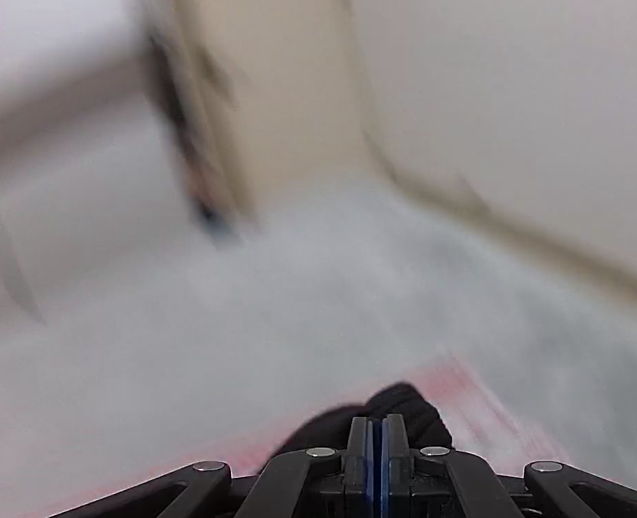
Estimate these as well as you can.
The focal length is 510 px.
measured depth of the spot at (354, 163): 2.31 metres
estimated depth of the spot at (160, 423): 0.62 metres
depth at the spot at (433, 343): 0.60 metres
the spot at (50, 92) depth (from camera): 1.67 metres
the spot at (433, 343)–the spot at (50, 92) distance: 1.70 metres
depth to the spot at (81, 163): 1.76 metres
